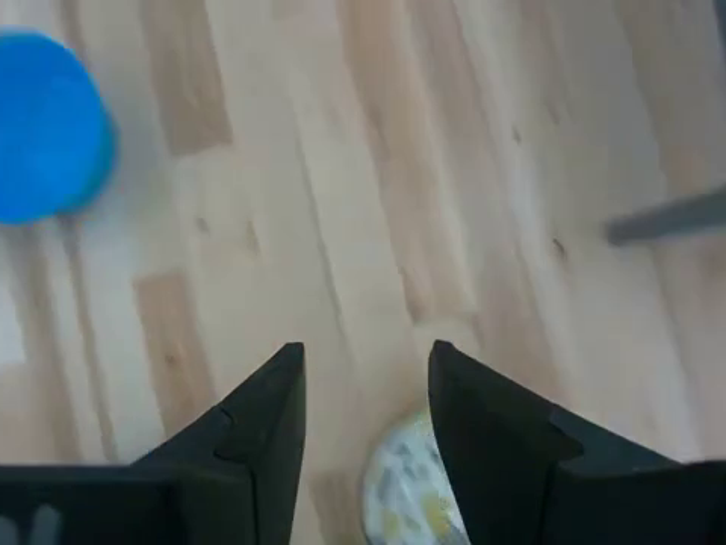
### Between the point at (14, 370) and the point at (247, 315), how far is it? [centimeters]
approx. 17.0 cm

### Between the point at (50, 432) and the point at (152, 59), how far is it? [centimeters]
approx. 26.7 cm

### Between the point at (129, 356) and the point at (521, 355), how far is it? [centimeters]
approx. 25.8 cm

